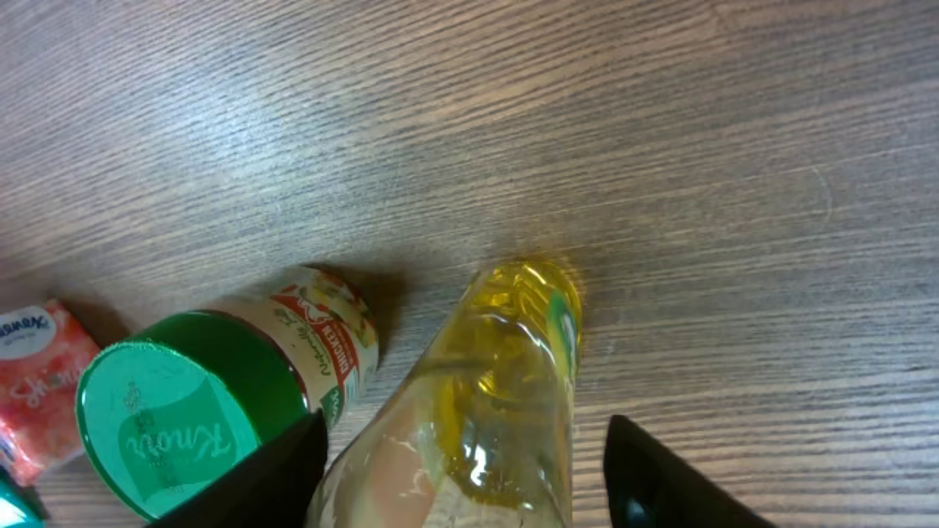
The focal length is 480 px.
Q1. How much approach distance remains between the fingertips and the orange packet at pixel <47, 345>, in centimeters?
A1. 11.9 centimeters

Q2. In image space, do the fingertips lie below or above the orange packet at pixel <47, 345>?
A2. below

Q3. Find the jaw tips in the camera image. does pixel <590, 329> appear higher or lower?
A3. higher

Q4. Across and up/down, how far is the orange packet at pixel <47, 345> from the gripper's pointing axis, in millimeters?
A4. left by 204 millimeters; down by 61 millimeters

